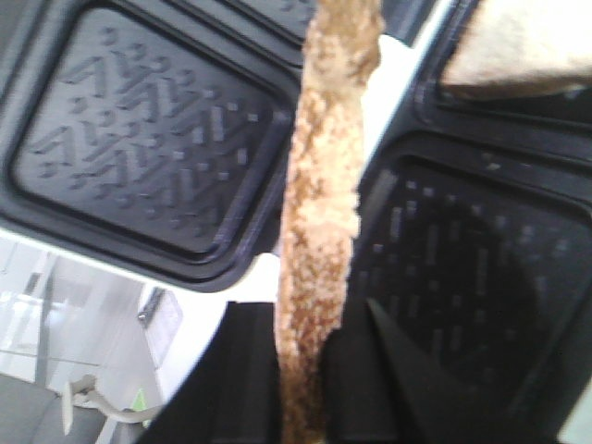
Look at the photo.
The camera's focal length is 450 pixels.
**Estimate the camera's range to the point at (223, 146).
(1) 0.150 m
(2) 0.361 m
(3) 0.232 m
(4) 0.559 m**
(3)

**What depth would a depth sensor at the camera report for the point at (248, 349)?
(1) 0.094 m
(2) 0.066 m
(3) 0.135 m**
(1)

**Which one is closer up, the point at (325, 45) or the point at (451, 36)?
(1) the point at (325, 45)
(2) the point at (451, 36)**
(1)

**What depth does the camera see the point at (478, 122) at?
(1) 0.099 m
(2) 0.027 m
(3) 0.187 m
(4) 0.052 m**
(3)

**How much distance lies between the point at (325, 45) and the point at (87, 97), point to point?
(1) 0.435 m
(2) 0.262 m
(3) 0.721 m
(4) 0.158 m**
(4)

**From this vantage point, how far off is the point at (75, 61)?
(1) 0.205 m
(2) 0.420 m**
(1)

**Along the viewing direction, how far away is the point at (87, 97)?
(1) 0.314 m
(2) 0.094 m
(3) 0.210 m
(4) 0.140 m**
(3)

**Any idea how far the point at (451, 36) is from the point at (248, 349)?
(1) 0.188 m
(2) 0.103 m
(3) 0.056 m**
(1)

